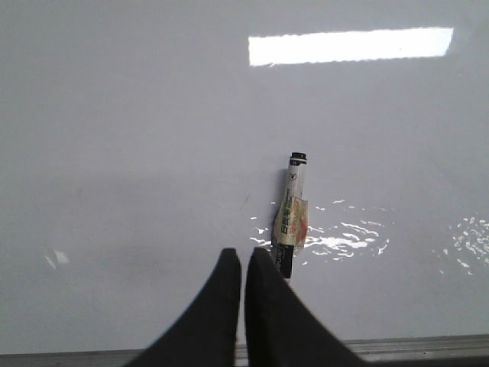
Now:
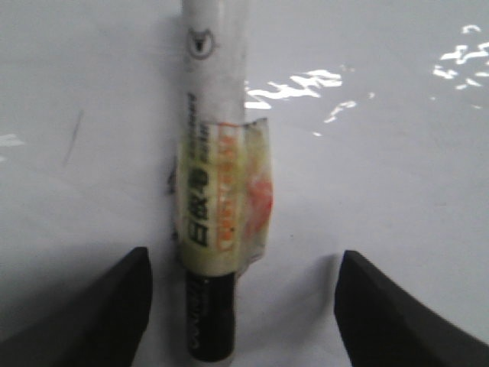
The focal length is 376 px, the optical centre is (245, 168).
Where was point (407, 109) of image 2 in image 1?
[355, 206]
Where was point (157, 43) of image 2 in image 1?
[276, 176]
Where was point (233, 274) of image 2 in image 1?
[293, 246]
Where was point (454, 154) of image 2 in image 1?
[374, 224]
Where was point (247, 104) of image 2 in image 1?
[303, 194]
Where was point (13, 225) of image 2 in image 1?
[222, 226]
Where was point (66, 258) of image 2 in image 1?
[235, 240]
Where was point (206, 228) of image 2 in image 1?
[287, 228]
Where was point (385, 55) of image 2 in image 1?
[347, 187]
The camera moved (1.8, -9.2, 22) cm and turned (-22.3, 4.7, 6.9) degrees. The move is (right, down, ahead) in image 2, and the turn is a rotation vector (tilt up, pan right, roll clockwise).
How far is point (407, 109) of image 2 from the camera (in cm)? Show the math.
Match in image 1: (355, 206)
Lens distortion: small
Corrected for the turn = (355, 206) rotated by (22.3, -4.7, -6.9) degrees = (321, 45)
Shift in x = 321 - 407 = -86 px
Pixels from centre = 321 - 245 = 76 px
Depth = (focal length * move right - pixels from centre * move ahead) / shift = (376 * 1.8 - 76 * 22) / (-86) = (676.8 - 1672) / (-86) = -995.2 / (-86) = 11.6 cm
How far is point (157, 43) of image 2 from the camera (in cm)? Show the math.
Match in image 1: (276, 176)
Lens distortion: small
Corrected for the turn = (276, 176) rotated by (22.3, -4.7, -6.9) degrees = (237, 21)
Shift in x = 237 - 157 = 80 px
Pixels from centre = 237 - 245 = -8 px
Depth = (focal length * move right - pixels from centre * move ahead) / shift = (376 * 1.8 - (-8) * 22) / 80 = (676.8 - (-176)) / 80 = 852.8 / 80 = 10.7 cm
